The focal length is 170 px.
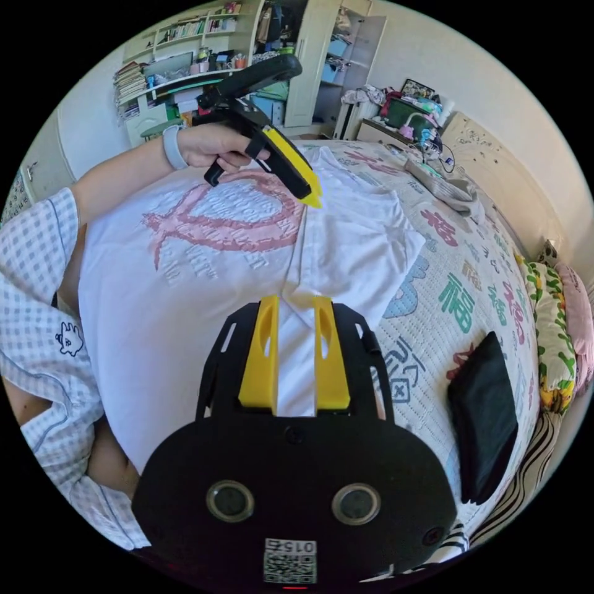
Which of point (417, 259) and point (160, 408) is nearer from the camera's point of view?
point (160, 408)

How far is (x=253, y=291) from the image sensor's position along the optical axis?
0.175 metres

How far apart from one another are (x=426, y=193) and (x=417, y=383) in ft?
1.727

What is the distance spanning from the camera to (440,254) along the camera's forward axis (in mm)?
251

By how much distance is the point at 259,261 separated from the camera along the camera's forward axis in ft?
0.626

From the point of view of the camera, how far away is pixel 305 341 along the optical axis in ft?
0.533

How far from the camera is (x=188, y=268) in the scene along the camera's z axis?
6.78 inches

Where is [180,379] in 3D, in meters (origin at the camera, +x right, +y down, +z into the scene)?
(-0.106, 0.070, 0.128)

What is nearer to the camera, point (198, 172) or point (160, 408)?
point (160, 408)

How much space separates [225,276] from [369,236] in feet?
0.657

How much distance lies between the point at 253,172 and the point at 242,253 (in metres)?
0.200

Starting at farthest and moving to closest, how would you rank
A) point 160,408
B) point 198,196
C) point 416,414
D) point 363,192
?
1. point 363,192
2. point 198,196
3. point 416,414
4. point 160,408

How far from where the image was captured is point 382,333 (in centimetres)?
17.4

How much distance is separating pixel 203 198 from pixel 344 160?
37.0 centimetres

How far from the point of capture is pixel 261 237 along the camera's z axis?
0.203m

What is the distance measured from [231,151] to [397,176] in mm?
463

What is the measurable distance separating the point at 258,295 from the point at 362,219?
0.660ft

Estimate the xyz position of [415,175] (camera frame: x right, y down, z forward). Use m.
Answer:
(0.383, -0.413, 0.399)

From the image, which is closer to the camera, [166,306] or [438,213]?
[166,306]

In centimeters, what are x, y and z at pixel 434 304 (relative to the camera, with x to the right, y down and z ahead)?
(19.0, 0.3, 19.9)

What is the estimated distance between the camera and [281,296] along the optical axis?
0.177m

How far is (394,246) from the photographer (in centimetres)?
23.2

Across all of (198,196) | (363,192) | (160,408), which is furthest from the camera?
(363,192)
